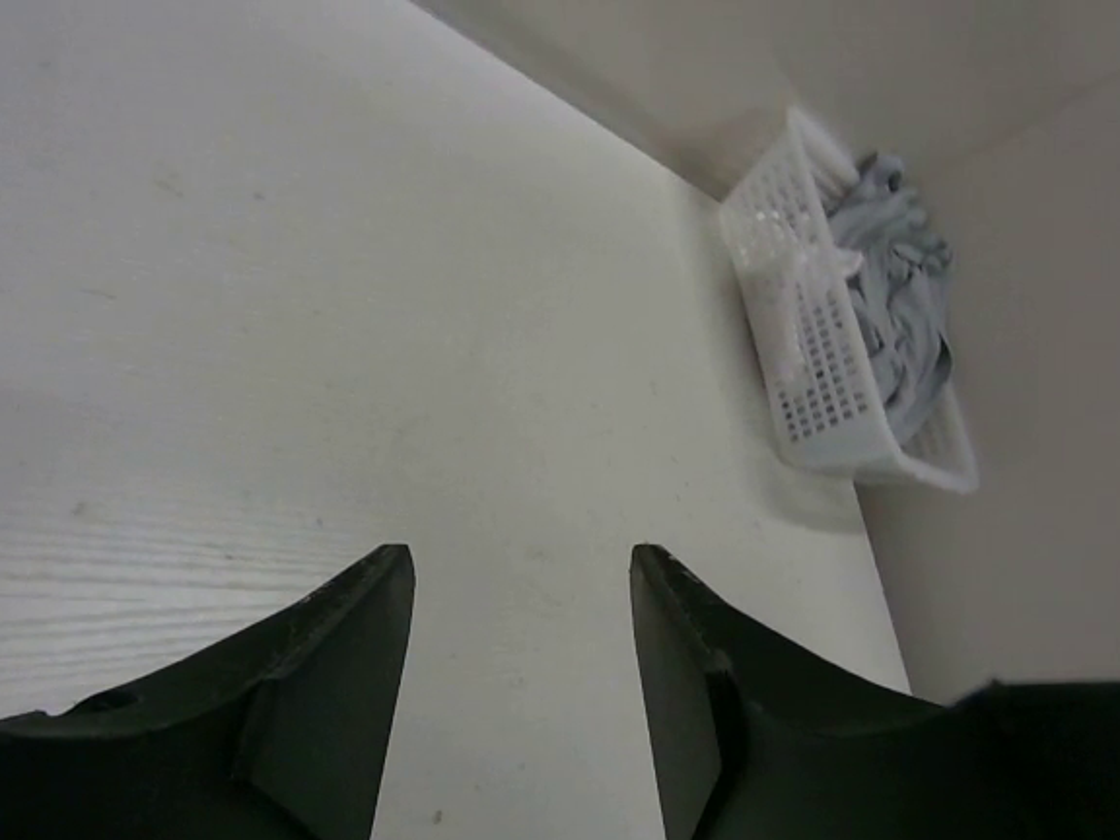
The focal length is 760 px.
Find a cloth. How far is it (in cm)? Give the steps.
Position in the image: (899, 290)
Edges: (869, 163), (937, 400)
Span in pixels = sqrt((937 - 869)^2 + (400 - 163)^2) = 247 px
Actual span ≈ 25.3 cm
Distance = focal length * actual span / span in pixels = 760 * 25.3 / 247 = 77.8 cm
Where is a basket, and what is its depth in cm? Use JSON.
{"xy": [825, 403], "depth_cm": 63.4}
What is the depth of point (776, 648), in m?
0.091
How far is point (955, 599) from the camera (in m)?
0.760
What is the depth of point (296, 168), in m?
0.378
